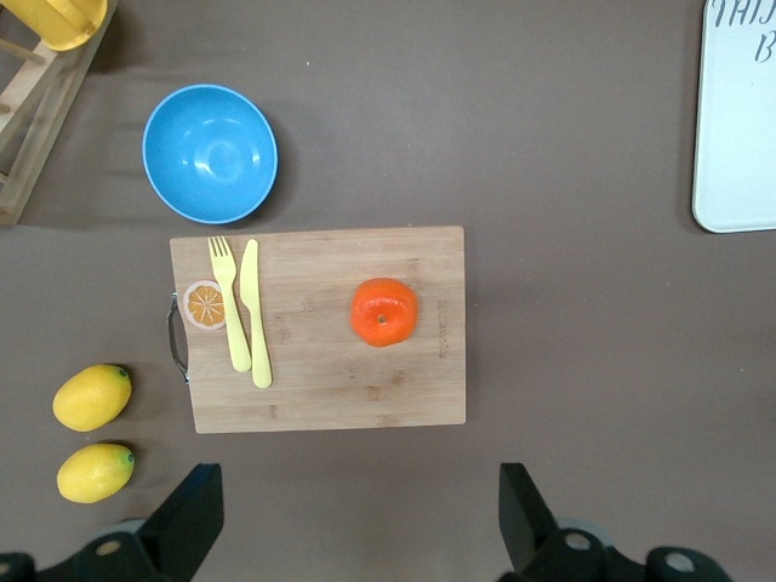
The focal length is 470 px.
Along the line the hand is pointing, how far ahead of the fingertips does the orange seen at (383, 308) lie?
32.0 cm.
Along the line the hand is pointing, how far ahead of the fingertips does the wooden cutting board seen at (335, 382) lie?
38.9 cm.
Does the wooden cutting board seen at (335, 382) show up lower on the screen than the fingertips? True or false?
False.
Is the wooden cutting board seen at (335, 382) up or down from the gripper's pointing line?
Shift down.
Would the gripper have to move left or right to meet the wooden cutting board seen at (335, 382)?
My answer: left.
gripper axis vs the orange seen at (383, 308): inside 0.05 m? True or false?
true
